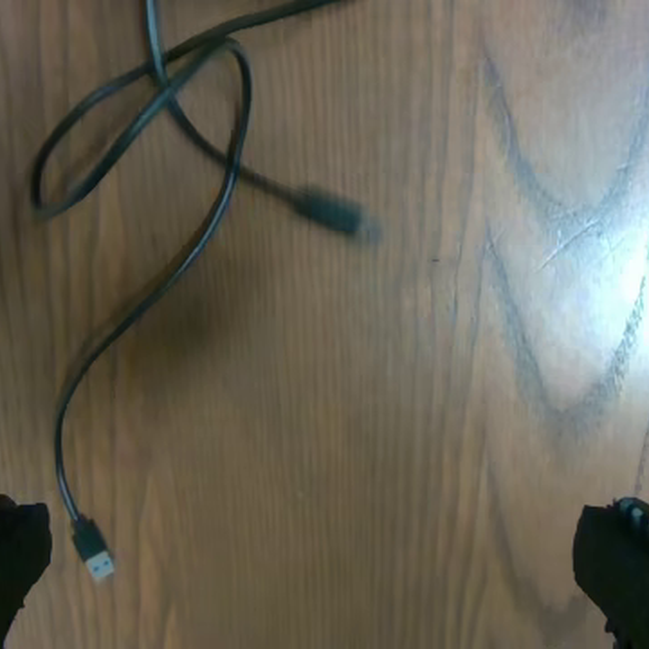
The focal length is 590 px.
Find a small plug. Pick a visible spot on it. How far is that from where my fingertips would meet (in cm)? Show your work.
Where the fingertips would meet: at (310, 532), depth ~ 9.5 cm
Small plug: at (89, 541), depth ~ 34.6 cm
Ahead = object depth - fingertip depth = 34.6 - 9.5 = 25.1 cm
Right of the fingertips ~ -13.4 cm
Down from the fingertips ~ 9.5 cm
Total distance = sqrt(ahead**2 + right**2 + down**2) = sqrt(25.1**2 + (-13.4)**2 + 9.5**2) = 30.0 cm
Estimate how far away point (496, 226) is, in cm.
27.2
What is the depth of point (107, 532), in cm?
34.4
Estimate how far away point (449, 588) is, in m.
0.32
